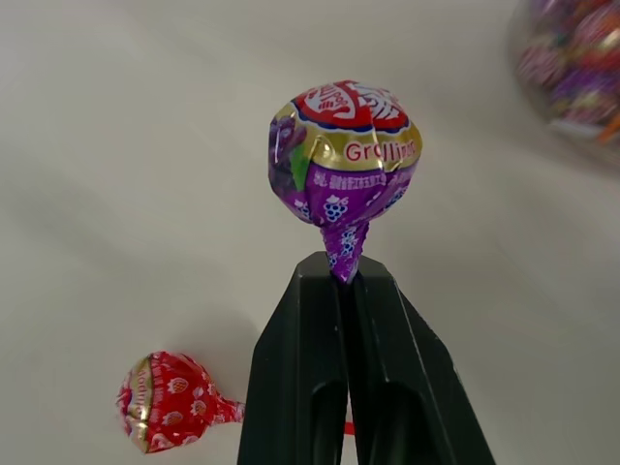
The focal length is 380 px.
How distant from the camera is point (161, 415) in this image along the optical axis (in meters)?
0.126

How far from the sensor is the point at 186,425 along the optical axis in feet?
0.421

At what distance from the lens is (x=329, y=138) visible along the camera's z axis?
0.068m

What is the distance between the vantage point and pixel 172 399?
12.8 centimetres

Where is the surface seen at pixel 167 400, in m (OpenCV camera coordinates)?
(-0.048, 0.057, 0.127)

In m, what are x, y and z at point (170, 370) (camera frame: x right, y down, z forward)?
(-0.048, 0.048, 0.132)

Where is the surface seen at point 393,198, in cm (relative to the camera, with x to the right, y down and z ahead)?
(1.6, -0.7, 7.3)

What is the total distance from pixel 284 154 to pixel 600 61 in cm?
17.2

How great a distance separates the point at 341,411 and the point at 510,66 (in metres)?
0.198

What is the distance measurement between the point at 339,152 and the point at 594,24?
16.6cm

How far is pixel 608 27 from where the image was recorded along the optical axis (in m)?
0.155

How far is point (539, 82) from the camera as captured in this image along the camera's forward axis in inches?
7.36

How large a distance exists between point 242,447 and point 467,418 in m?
0.033

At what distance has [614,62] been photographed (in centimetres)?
16.1

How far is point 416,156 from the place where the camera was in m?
0.074

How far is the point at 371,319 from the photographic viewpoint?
0.068 meters

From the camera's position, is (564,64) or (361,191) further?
(564,64)

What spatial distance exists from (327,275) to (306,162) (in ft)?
0.078
